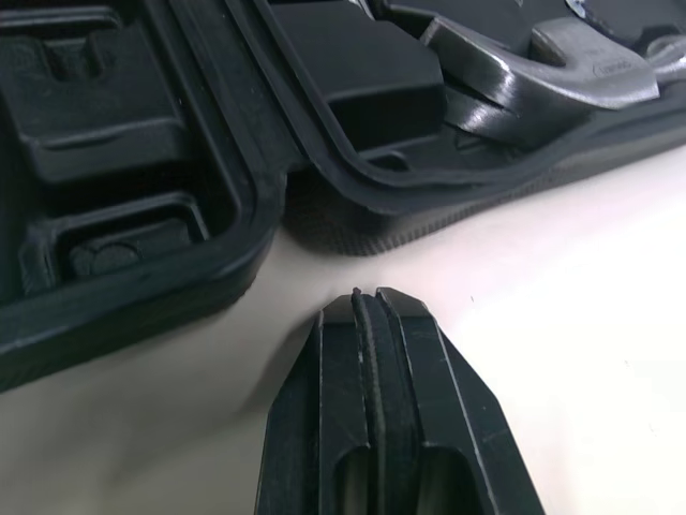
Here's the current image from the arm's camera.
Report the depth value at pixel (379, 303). Seen from the camera, pixel (379, 303) lies at a depth of 8.1 cm.
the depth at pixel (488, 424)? The range from the camera to pixel (488, 424) is 6.0 cm.
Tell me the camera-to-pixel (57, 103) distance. The distance from the camera to pixel (57, 103) is 8.0 cm.
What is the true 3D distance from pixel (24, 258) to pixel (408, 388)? The straight-line distance between pixel (24, 258) and pixel (408, 388) is 7.0 cm.
